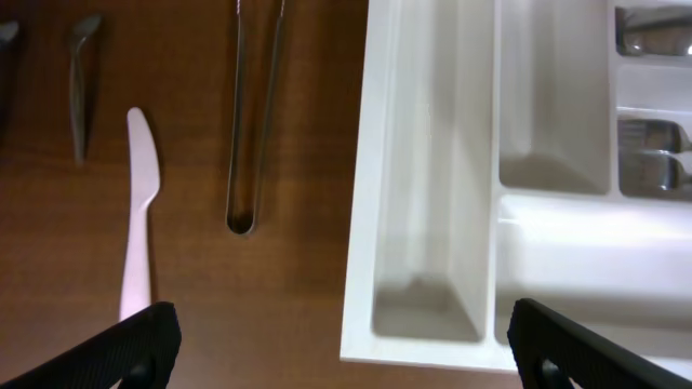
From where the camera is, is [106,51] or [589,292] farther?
[106,51]

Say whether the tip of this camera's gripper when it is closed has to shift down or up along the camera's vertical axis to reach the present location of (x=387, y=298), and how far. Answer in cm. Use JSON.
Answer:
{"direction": "down", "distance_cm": 4.4}

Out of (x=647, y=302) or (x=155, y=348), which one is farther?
(x=647, y=302)

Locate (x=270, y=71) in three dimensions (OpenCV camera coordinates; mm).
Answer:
(-63, -104, 293)

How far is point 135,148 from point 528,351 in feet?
0.979

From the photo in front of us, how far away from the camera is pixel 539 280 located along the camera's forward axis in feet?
0.877

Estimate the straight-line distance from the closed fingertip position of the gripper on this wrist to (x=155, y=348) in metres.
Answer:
0.047

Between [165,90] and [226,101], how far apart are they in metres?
0.052

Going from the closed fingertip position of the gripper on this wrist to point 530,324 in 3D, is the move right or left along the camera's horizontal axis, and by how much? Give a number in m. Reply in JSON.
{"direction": "right", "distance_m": 0.046}

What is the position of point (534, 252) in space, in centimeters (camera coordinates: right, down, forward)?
(14.6, 4.4, 27.0)

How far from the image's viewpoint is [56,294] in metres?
0.264

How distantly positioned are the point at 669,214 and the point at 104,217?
411 millimetres

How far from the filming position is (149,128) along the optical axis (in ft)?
0.931

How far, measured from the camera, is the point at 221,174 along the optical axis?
0.280 m

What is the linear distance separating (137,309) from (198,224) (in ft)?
0.252

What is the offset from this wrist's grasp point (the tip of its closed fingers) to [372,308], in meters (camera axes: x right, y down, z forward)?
(0.017, 0.035, 0.119)

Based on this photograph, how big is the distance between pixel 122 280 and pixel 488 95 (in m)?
0.313

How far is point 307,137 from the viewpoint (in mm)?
285

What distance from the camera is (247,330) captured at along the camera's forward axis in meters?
0.262

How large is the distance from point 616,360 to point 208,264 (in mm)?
260

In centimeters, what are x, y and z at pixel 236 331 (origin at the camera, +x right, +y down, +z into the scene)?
(-8.3, 10.1, 26.2)

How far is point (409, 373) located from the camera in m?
0.259

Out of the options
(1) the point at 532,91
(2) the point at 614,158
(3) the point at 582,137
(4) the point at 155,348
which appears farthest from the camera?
(1) the point at 532,91

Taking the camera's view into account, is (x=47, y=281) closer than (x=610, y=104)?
No

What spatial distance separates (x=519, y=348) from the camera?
0.091 meters

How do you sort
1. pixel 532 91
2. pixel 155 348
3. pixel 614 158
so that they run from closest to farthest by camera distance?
pixel 155 348 < pixel 614 158 < pixel 532 91

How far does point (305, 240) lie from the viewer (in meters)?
0.273
